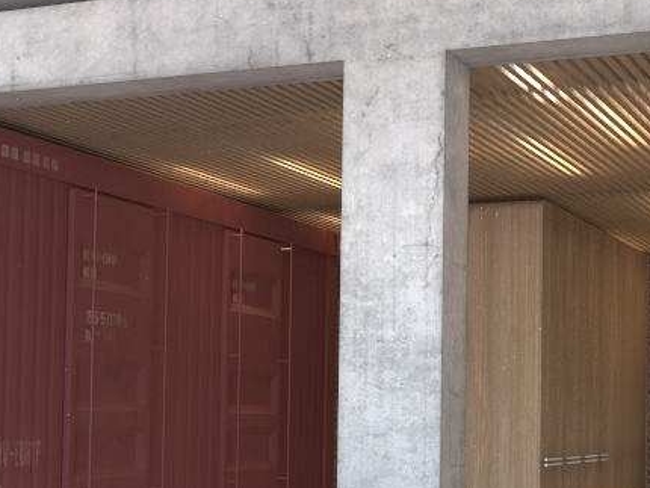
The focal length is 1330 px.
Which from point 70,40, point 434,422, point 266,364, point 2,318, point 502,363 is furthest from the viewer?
point 266,364

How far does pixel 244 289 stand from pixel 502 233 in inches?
81.4

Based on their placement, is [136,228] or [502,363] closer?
[136,228]

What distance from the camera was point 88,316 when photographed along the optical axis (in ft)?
28.3

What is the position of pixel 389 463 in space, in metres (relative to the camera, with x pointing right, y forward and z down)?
(0.30, 6.15, 1.03)

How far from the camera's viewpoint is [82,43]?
285 inches

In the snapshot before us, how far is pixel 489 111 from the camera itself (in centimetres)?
756

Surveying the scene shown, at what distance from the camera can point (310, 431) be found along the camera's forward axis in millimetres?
11439

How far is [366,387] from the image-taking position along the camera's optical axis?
6257mm

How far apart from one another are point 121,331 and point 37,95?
6.64 ft

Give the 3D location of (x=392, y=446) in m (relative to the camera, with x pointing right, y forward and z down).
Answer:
(0.31, 6.16, 0.95)

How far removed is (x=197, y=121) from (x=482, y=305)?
3138 mm

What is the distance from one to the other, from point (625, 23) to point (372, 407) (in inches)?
82.5

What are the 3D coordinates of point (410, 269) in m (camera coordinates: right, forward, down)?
(0.40, 6.23, 0.12)

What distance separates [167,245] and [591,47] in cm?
396

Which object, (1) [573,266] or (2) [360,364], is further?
(1) [573,266]

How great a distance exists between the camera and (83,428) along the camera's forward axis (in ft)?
28.0

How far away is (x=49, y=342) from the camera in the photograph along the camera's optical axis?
8331mm

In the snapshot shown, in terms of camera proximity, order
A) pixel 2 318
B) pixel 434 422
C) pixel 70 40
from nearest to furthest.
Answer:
1. pixel 434 422
2. pixel 70 40
3. pixel 2 318

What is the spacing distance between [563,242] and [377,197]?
4.57 m

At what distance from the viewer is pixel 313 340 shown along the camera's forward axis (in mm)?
11563

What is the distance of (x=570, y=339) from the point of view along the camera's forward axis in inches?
422

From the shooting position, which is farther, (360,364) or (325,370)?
(325,370)
